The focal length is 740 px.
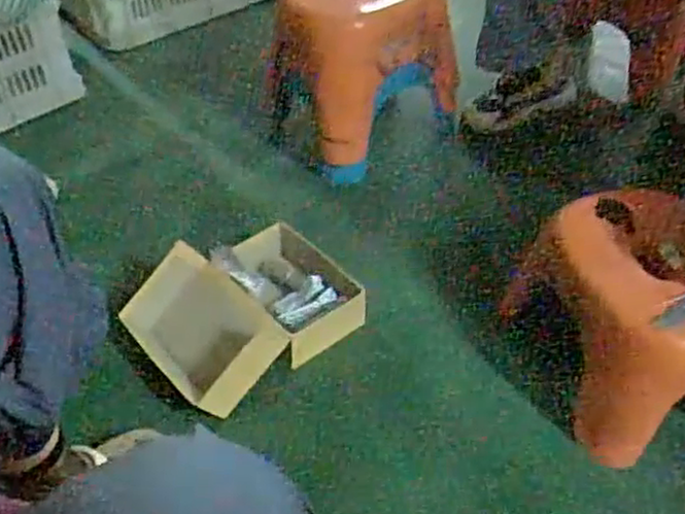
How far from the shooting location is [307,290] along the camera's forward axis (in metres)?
1.067

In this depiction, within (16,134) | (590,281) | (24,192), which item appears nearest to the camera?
(590,281)

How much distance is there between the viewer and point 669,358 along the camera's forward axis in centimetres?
82.9

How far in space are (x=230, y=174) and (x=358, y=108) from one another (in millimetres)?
251

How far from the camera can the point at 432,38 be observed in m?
1.260

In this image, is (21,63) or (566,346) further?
(21,63)

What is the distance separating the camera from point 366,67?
1218mm

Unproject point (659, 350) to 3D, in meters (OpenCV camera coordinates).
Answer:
(0.349, 0.103, 0.832)

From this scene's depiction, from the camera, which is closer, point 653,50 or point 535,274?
point 535,274

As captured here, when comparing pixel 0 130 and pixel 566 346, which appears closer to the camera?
pixel 566 346

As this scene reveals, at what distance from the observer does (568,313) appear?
927 mm

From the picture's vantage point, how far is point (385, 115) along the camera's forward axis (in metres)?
1.276

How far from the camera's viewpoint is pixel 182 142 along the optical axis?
4.527 ft

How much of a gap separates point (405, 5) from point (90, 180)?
602 mm

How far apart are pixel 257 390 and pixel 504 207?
414mm

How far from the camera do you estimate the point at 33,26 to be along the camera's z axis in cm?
134.2

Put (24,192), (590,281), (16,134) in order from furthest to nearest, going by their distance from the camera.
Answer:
(16,134)
(24,192)
(590,281)

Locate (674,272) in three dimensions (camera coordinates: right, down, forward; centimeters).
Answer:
(37.4, 1.8, 85.4)

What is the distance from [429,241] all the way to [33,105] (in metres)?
0.824

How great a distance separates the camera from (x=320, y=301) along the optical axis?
1050 millimetres

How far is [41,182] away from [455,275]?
70.8 centimetres

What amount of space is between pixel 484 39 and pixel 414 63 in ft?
0.468

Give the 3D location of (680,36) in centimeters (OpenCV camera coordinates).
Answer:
(58.9, -38.4, 132.5)
